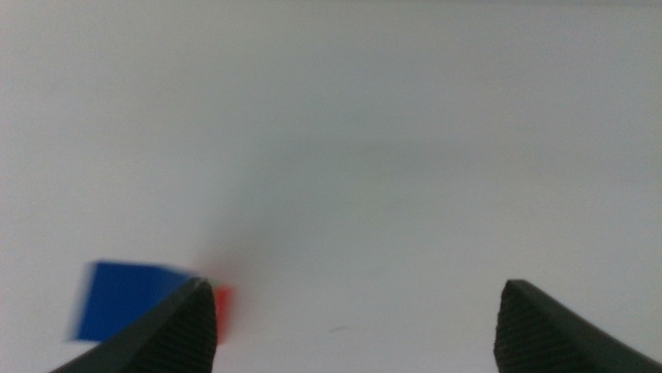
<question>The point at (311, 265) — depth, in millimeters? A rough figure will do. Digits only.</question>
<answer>441</answer>
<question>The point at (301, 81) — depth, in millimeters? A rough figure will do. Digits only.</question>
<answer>508</answer>
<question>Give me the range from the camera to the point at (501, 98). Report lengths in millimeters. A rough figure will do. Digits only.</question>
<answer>480</answer>
